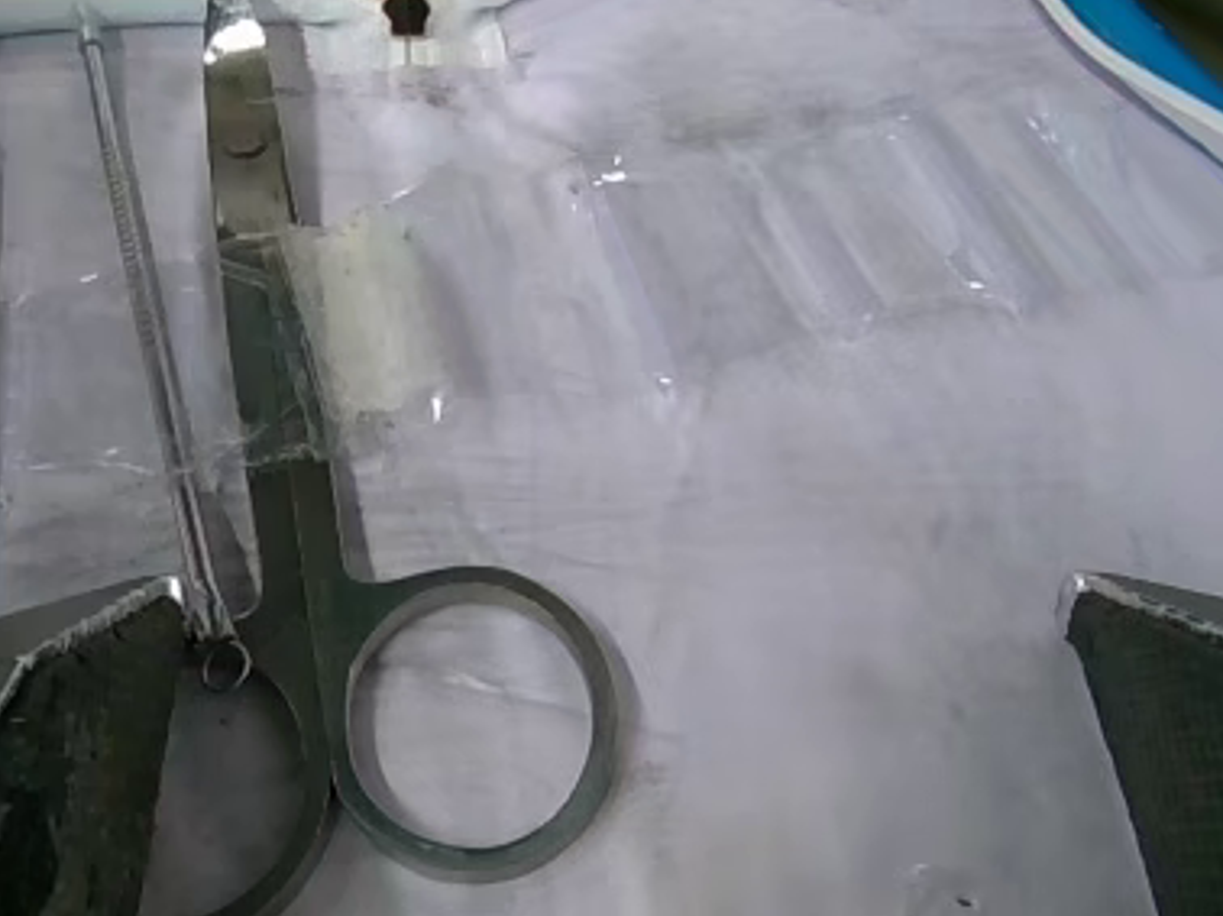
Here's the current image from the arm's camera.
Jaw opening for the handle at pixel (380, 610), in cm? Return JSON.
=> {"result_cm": 2}
